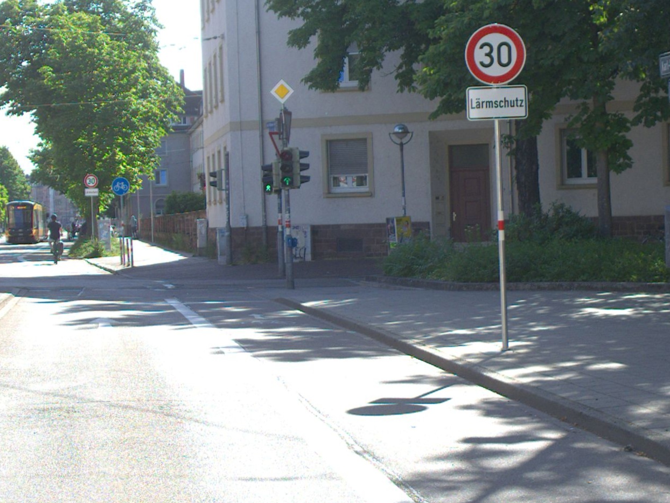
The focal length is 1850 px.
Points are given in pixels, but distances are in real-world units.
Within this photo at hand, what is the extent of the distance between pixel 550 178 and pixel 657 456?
119 feet

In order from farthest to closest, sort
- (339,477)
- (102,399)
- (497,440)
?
(102,399)
(497,440)
(339,477)

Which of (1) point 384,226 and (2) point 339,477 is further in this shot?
(1) point 384,226

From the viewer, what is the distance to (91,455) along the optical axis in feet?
37.7

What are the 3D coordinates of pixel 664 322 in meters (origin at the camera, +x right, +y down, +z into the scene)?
(3.68, 0.78, 20.72)

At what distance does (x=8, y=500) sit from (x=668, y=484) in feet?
11.9

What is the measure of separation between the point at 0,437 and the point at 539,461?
3.76m

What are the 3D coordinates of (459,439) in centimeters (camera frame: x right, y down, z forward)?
(82, 123, 1214)

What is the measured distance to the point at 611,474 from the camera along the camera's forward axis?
416 inches

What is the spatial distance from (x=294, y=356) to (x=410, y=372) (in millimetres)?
1959

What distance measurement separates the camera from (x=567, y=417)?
13649 millimetres

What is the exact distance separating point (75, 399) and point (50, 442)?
2866mm

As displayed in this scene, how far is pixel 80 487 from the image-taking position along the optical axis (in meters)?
10.1

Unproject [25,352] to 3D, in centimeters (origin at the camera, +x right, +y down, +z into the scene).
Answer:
(-344, 111, 2039)

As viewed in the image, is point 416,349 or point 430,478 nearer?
point 430,478

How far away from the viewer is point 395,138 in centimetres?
5252

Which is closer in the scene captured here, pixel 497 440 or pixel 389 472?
pixel 389 472

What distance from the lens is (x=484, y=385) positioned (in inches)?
629

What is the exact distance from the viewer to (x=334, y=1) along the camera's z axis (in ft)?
152

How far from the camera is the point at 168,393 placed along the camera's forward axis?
1543 centimetres

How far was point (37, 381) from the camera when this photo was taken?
16.7 m

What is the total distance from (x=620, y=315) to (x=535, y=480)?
11.6 metres

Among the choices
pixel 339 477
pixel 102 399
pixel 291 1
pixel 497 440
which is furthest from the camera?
pixel 291 1
